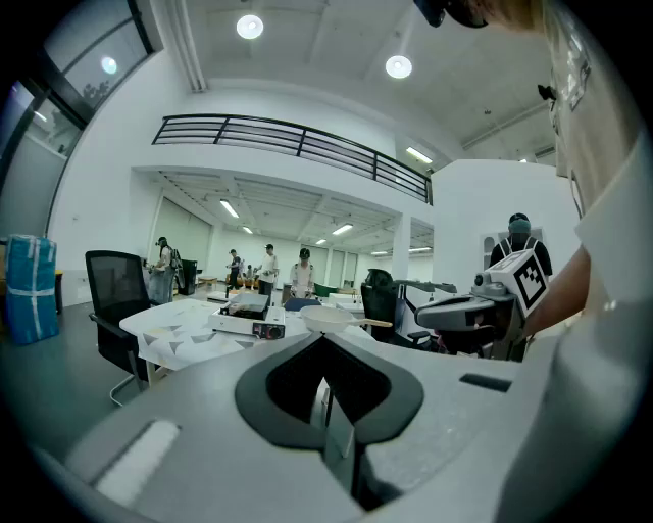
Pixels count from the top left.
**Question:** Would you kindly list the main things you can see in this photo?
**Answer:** Office chairs, tables, people, a balcony railing, ceiling lights, a pan-like dish, a blue wrapped package

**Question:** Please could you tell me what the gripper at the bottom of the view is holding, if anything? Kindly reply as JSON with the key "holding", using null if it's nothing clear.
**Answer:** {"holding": null}

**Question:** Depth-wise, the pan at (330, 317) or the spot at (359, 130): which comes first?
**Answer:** The pan at (330, 317)

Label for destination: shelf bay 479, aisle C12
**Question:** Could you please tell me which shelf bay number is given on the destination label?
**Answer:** The shelf bay number on the label is 479.

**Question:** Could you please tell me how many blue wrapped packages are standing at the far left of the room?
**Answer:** There is one blue wrapped package at the far left.

